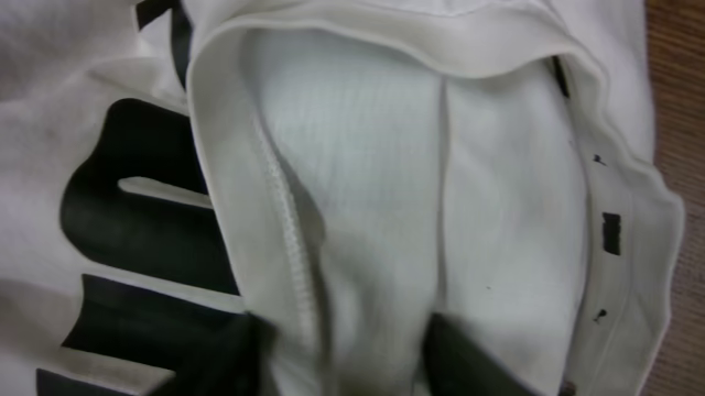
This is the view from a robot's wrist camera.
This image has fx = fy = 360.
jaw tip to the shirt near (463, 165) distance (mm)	51
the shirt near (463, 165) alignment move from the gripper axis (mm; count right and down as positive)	[27, -43]
